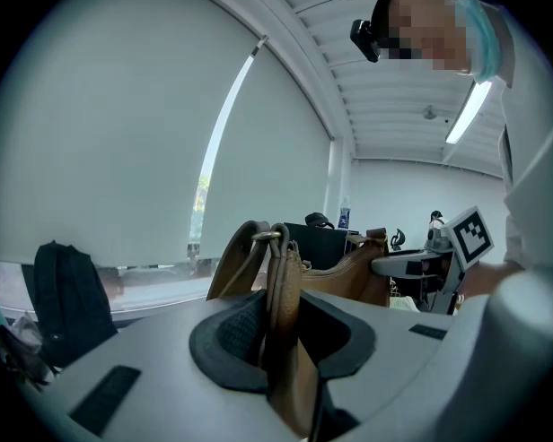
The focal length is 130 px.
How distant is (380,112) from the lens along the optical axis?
1.479 m

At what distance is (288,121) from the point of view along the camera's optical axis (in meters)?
1.106

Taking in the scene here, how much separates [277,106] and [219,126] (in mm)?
657

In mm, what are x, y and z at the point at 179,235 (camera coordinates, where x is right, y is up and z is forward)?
(-475, -69, 580)

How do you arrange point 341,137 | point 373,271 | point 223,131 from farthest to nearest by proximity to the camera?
point 341,137 > point 223,131 > point 373,271

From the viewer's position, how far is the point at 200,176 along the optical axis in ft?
2.034

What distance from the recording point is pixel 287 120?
3.584 ft

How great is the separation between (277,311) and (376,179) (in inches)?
133.67

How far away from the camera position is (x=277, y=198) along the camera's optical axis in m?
1.118

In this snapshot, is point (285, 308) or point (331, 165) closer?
point (285, 308)

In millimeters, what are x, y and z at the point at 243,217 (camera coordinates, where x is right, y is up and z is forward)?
(-211, 23, 857)

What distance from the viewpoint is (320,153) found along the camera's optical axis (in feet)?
5.704

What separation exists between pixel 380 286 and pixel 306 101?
196.5 cm

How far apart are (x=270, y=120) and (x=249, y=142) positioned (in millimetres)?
325

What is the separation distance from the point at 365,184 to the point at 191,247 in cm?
326.6

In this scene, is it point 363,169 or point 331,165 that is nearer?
point 331,165

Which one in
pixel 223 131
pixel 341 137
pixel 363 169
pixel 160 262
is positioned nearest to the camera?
pixel 160 262

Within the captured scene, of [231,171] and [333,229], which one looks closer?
[333,229]

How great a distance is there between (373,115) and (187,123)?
2.620m

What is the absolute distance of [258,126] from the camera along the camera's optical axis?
2.787 feet

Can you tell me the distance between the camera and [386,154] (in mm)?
2294

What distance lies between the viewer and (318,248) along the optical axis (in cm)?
64.8

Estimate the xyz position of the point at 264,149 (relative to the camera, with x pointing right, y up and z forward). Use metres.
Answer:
(-0.091, 0.527, 0.924)
